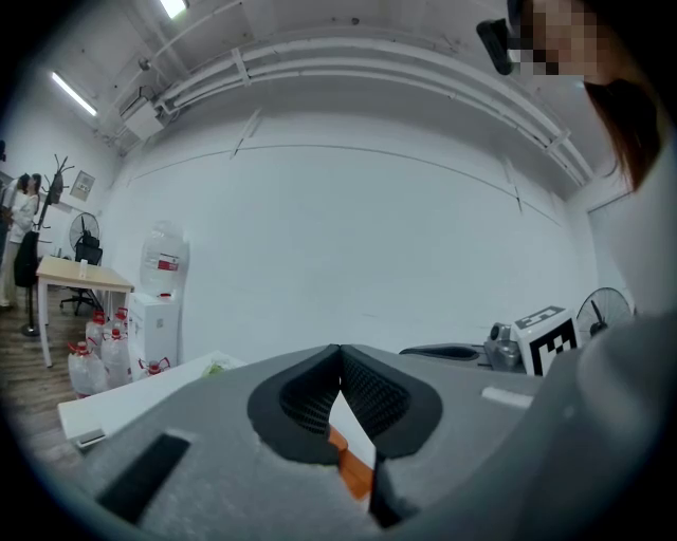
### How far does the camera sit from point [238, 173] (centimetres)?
approx. 100.5 cm

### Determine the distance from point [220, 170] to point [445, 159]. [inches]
approx. 72.1 in

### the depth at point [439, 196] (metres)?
approx. 0.920 m

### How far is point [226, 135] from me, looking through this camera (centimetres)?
approx. 111.2 cm

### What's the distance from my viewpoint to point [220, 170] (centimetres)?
approx. 102.6 cm

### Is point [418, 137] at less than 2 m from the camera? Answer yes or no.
yes

